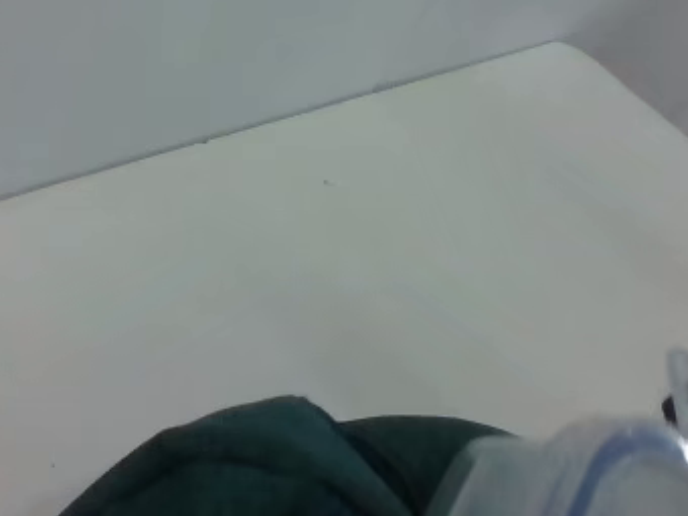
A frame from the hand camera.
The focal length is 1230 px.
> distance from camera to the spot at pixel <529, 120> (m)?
It's 0.773 m away.
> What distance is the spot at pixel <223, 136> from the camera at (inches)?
Depth: 23.9 in.
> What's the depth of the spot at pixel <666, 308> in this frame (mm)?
It's 691 mm away.
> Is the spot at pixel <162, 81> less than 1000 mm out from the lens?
Yes.
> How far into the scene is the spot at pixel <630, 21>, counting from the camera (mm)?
943 mm.
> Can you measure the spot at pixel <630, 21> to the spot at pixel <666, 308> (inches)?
12.9 in
